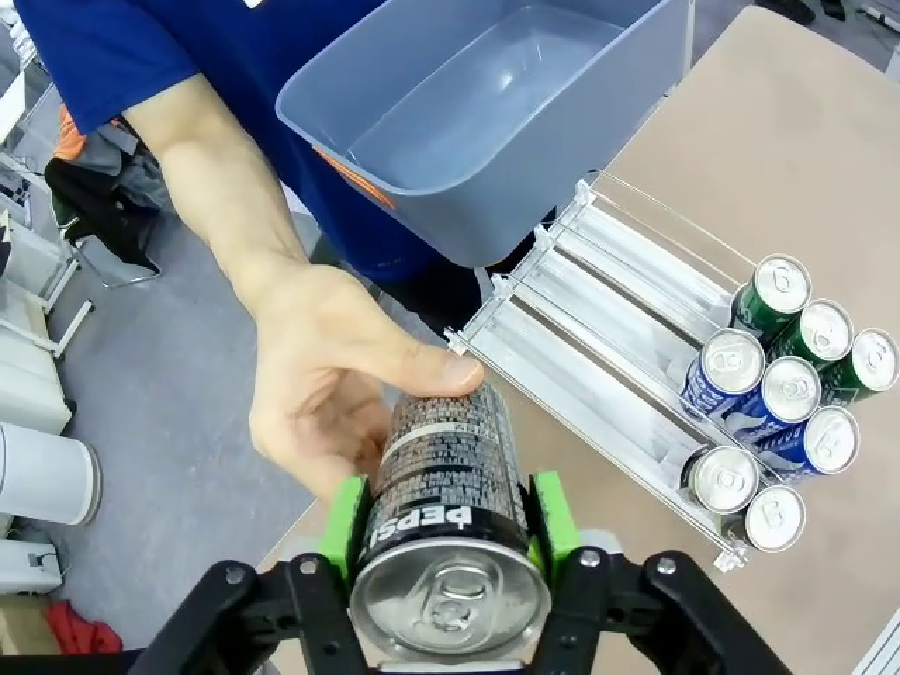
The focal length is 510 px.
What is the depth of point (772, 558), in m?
0.396
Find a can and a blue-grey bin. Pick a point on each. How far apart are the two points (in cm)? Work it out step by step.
Can: pixel (447, 589), depth ≈ 10.6 cm
Blue-grey bin: pixel (464, 113), depth ≈ 39.2 cm
Gap in the image plane ≈ 24.6 cm
Depth gap = 39.2 − 10.6 = 28.6 cm
Straight-line distance = √(gap in the image plane² + depth gap²) = √(24.6² + 28.6²) = 37.7 cm
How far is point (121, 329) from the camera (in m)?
2.007
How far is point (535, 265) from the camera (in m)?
0.553
